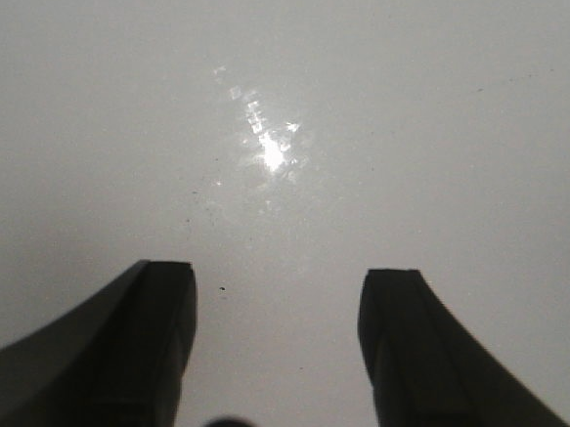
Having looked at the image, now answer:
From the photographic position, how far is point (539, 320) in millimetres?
287

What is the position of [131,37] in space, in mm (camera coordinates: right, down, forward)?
(-126, -144, 387)

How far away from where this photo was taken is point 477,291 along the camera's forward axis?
0.294m

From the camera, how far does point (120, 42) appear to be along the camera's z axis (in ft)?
1.264

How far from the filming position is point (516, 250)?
30.3 centimetres

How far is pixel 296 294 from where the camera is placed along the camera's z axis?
0.979 feet

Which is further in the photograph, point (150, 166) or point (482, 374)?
point (150, 166)

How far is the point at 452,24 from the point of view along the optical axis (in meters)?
0.375

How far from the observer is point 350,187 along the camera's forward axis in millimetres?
325

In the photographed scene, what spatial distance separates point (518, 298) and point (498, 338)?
0.092ft

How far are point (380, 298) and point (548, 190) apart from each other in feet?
0.872

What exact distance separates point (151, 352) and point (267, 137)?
0.269 m

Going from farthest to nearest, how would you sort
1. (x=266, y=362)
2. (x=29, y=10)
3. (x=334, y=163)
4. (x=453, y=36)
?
(x=29, y=10)
(x=453, y=36)
(x=334, y=163)
(x=266, y=362)

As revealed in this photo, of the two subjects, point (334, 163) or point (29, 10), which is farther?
point (29, 10)

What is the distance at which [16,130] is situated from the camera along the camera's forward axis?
0.356 m

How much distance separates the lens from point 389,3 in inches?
15.24

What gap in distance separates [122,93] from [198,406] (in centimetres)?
23.2

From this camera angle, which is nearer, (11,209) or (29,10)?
(11,209)

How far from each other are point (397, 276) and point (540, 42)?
13.27 inches

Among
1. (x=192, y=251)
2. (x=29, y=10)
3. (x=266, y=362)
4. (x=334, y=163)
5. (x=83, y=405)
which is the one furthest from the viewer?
(x=29, y=10)

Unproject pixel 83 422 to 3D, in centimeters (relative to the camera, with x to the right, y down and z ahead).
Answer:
(-3.1, 3.2, 7.7)

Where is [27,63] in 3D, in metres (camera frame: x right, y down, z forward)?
(-0.207, -0.121, 0.382)

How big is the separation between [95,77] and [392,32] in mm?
237
